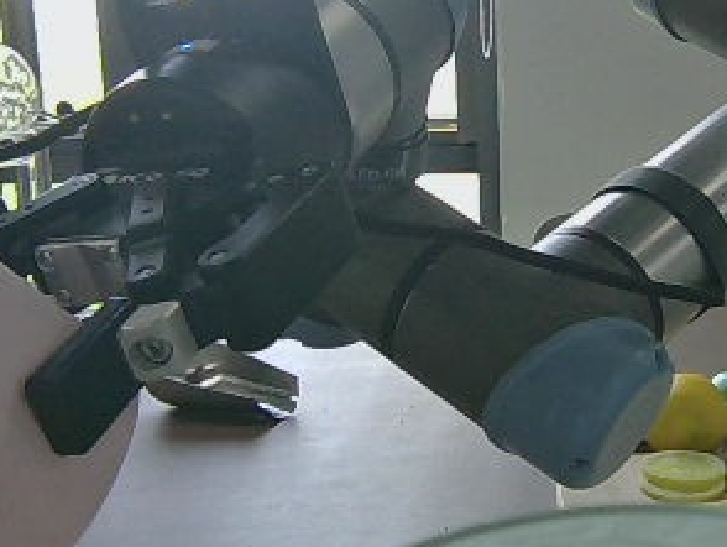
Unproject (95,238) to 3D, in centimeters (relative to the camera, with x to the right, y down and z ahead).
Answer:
(-7.8, -1.0, 35.5)

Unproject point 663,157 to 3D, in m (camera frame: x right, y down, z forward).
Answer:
(0.140, -0.054, 0.524)

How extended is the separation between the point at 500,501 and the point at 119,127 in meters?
0.50

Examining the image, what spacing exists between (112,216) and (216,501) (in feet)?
1.65

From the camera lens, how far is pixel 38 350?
29.6 cm

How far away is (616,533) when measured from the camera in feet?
0.86

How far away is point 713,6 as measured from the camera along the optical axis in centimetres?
65.9

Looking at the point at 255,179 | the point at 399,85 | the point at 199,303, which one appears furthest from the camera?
the point at 399,85

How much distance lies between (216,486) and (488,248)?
18.45 inches

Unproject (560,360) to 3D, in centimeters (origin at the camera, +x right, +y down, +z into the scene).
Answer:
(7.6, 3.4, 43.9)

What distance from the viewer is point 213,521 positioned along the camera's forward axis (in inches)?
31.38

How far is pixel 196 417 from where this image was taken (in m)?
1.02

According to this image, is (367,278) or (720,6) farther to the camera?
(720,6)

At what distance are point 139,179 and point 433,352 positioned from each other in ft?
0.49

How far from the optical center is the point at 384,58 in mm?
434

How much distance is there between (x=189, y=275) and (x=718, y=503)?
0.52 metres

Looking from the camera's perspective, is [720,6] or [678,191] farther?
[720,6]

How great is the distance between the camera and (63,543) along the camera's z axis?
11.75 inches

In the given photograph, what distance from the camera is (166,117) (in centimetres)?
35.7

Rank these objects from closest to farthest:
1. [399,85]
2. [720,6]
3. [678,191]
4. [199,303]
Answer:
[199,303]
[399,85]
[678,191]
[720,6]

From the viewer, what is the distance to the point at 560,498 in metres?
0.77

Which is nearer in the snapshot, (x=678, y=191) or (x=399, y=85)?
(x=399, y=85)

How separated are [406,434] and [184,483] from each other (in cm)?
17.9
